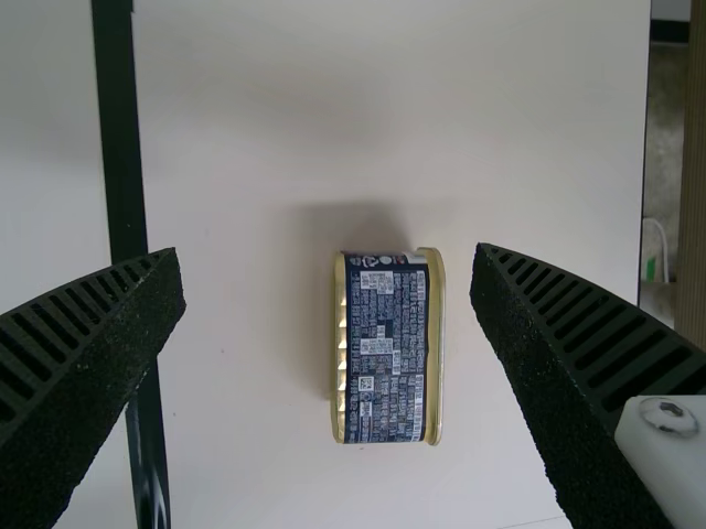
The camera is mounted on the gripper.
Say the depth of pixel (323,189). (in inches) 9.7in
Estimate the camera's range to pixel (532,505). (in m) 0.298m
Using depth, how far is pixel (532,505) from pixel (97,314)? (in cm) 31.7cm
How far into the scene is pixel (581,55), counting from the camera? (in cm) 26.7cm
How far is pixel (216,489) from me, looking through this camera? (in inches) 10.0in
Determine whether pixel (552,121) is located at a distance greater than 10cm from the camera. yep
